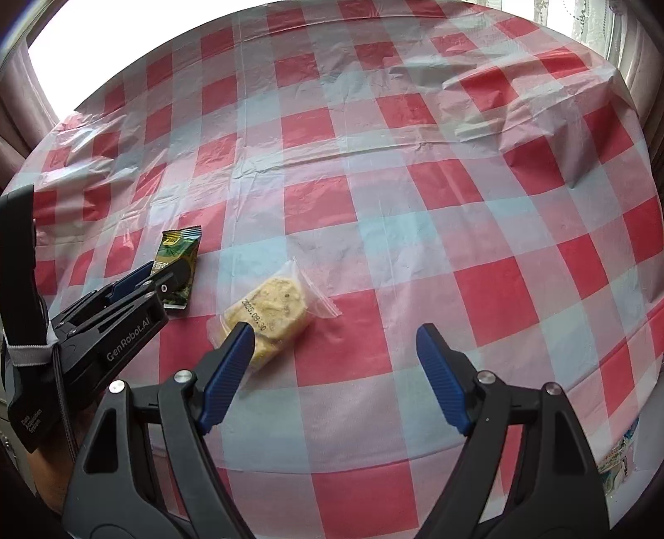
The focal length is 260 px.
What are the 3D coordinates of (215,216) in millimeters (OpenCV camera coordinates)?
(-110, -37, 213)

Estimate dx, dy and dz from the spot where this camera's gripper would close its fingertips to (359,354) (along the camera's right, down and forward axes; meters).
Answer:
(0.012, 0.020, 0.013)

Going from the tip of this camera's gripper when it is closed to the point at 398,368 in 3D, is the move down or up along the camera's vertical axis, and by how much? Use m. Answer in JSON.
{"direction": "down", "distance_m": 0.028}

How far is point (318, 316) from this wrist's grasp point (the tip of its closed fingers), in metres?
0.030

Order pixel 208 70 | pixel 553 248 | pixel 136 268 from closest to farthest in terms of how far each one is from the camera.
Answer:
1. pixel 553 248
2. pixel 136 268
3. pixel 208 70

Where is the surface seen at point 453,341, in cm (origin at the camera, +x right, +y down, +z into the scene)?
(7.2, 5.2, 13.9)

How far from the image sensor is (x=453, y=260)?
0.166 meters

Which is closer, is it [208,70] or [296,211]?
[296,211]

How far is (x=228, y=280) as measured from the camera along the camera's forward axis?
17.8cm

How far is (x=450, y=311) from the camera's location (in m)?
0.148

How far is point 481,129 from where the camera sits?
0.218m

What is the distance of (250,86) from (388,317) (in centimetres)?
32.5

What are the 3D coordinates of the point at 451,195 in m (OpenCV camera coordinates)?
(0.096, -0.052, 0.194)

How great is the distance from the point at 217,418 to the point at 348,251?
13.6 centimetres

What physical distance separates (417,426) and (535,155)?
26.2 centimetres

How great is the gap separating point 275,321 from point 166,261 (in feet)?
0.368

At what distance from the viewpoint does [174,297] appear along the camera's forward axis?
16.3 cm

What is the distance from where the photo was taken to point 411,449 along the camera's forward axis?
109 millimetres

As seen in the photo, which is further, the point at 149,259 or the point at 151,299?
the point at 149,259

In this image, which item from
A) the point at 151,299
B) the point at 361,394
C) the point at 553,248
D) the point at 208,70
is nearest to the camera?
the point at 151,299

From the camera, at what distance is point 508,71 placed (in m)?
0.181

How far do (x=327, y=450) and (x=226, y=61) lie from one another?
453 mm

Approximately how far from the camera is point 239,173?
237 mm

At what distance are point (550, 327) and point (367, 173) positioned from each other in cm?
19.6

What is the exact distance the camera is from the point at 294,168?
0.229 meters

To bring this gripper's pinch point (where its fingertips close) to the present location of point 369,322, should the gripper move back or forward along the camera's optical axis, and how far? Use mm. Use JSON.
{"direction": "forward", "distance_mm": 22}

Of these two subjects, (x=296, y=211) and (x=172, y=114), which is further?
(x=172, y=114)
